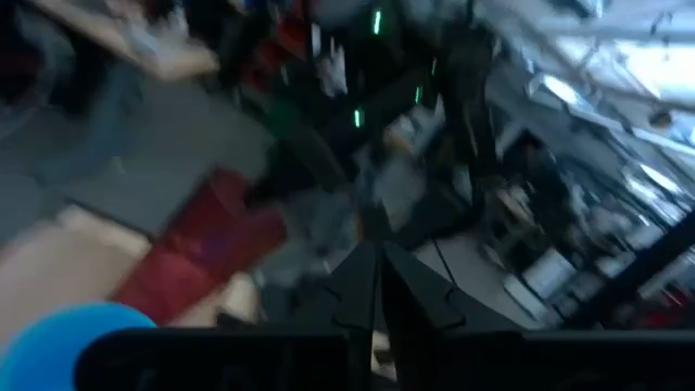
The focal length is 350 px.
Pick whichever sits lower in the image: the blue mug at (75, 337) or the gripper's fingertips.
The blue mug at (75, 337).
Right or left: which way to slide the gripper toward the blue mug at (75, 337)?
Left.
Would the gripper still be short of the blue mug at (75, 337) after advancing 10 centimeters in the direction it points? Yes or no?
No.
